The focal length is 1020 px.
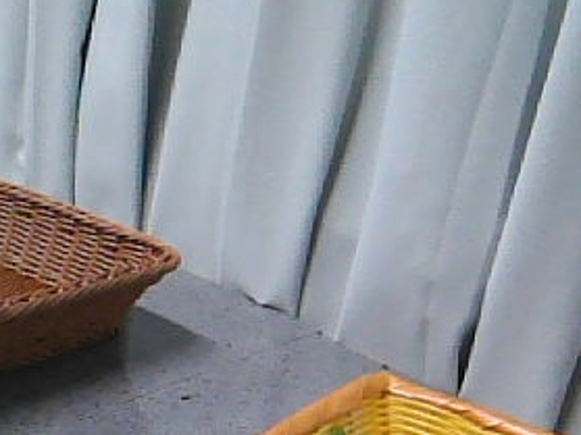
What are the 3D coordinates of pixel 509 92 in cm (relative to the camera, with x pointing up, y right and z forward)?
(8.7, 15.4, 71.7)

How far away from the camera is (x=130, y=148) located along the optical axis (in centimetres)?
92.4

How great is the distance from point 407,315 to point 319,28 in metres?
0.236

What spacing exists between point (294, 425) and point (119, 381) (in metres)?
0.193

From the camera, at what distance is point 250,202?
2.823 feet

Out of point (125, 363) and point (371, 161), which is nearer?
point (125, 363)

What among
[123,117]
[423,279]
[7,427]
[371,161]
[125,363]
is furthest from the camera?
[123,117]

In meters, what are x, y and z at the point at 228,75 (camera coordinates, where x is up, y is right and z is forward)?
(0.116, -0.051, 0.851)

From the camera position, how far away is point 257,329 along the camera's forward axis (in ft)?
2.659

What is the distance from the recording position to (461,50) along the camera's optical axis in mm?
723

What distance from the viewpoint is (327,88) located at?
2.677 ft

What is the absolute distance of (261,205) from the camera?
33.90 inches

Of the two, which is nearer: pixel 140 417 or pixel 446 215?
pixel 140 417

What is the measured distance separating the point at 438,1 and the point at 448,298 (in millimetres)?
214

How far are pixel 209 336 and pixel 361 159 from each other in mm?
188

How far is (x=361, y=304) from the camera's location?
0.800 meters

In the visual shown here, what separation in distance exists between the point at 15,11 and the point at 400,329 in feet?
1.613

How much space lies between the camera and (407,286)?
765mm

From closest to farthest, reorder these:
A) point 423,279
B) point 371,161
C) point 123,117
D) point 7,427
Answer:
1. point 7,427
2. point 423,279
3. point 371,161
4. point 123,117

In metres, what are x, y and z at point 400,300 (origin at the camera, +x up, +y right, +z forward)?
(-0.064, 0.084, 0.773)

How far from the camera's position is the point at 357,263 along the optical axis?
2.613 ft

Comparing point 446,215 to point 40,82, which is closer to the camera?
point 446,215

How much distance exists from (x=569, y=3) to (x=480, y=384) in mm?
280
